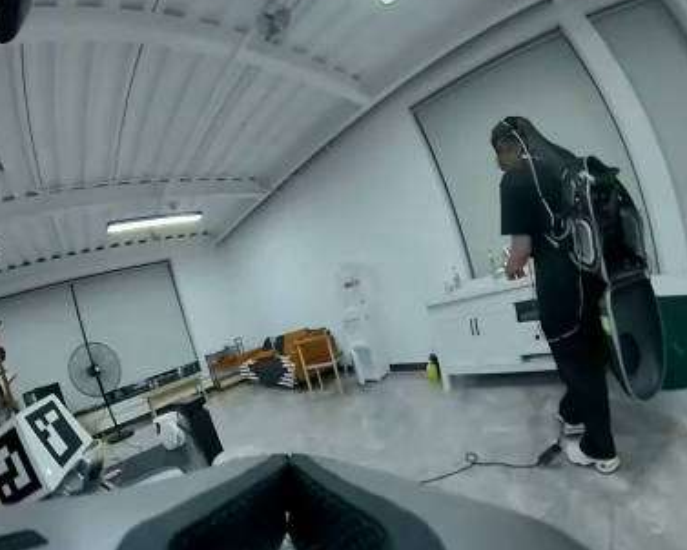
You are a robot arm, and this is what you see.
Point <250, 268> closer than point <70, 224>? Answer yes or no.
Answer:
no
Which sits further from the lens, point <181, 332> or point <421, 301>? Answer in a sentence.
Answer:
The farther one is point <181, 332>.
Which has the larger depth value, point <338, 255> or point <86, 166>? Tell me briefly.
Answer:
Point <338, 255>, I'd say.
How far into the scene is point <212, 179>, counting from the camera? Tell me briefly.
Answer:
About 3.23m from the camera.
